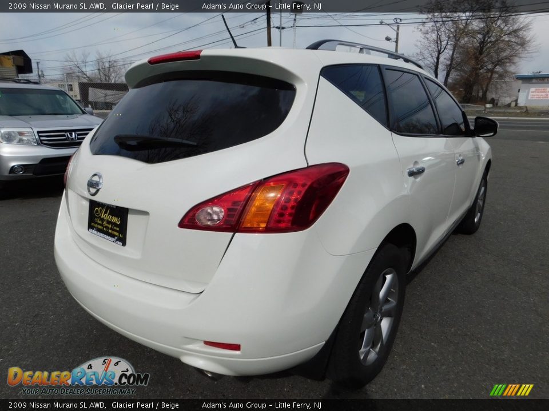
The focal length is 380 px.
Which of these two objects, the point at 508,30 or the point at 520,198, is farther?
the point at 508,30

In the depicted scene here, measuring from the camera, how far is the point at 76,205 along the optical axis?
6.82ft

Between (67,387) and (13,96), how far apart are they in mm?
6231

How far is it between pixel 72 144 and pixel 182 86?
4.79 m

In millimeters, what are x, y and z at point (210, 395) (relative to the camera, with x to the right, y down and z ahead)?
(-330, 976, 1966)

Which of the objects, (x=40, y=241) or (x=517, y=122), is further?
(x=517, y=122)

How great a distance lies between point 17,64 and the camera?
1850cm

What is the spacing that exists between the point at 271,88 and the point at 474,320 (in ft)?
6.86

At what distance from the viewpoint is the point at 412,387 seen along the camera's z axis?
2.01 m

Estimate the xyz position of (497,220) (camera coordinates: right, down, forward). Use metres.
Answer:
(2.86, 0.19, 4.91)

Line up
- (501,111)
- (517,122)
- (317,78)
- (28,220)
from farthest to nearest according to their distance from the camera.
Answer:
(501,111)
(517,122)
(28,220)
(317,78)

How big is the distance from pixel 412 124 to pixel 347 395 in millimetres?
1632

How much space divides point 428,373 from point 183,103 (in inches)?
76.3

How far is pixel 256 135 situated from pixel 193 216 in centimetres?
42

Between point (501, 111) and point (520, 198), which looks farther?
point (501, 111)

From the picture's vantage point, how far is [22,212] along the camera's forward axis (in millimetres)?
5148

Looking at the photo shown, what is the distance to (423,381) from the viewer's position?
2.05 m

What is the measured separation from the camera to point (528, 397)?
6.43 feet

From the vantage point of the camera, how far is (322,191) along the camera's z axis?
1.51m

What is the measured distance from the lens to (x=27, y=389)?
2.01 meters

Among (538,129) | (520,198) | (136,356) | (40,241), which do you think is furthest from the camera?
(538,129)

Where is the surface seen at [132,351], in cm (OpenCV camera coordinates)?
(-83, 86, 226)

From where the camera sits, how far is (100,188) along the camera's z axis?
1811mm
